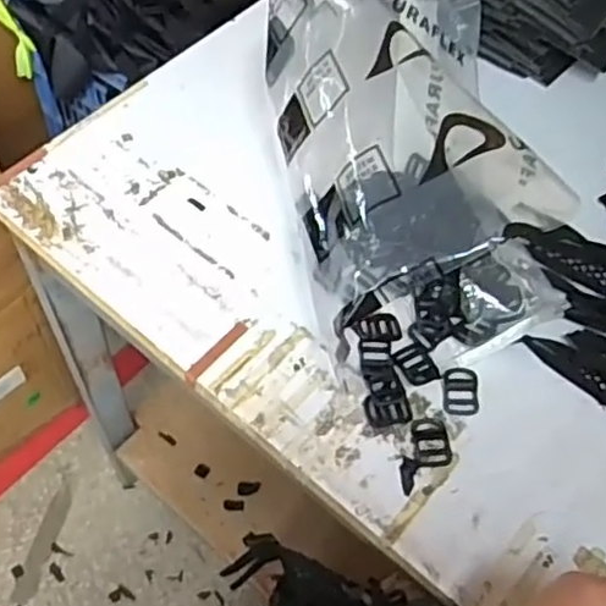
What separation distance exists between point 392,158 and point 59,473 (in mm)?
866

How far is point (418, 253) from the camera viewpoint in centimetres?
63.0

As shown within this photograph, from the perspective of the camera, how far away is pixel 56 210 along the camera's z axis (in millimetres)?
650

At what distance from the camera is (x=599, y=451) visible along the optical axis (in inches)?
22.56

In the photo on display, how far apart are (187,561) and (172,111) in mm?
778

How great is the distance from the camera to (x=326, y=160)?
0.550 meters

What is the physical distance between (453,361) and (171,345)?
8.87 inches

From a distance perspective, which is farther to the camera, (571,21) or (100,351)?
(100,351)

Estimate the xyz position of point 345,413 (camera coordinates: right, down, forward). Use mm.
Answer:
(32, 83, 575)

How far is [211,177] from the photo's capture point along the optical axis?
68.4 centimetres

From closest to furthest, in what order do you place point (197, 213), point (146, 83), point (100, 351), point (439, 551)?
1. point (439, 551)
2. point (197, 213)
3. point (146, 83)
4. point (100, 351)

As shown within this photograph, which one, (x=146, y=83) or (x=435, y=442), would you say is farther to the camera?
(x=146, y=83)

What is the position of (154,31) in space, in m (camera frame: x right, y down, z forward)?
(-0.180, -0.330, 0.884)

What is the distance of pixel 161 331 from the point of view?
23.57 inches

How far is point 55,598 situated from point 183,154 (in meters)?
0.810

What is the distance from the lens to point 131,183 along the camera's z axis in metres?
0.672

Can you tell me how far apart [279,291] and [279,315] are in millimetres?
23

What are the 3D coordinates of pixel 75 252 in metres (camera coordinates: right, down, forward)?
(-0.195, -0.045, 0.632)

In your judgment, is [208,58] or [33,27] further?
[33,27]

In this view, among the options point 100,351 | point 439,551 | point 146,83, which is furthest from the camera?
point 100,351

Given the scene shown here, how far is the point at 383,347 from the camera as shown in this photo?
0.603 m

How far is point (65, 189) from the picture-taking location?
0.662 m

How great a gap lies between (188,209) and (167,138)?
88 mm
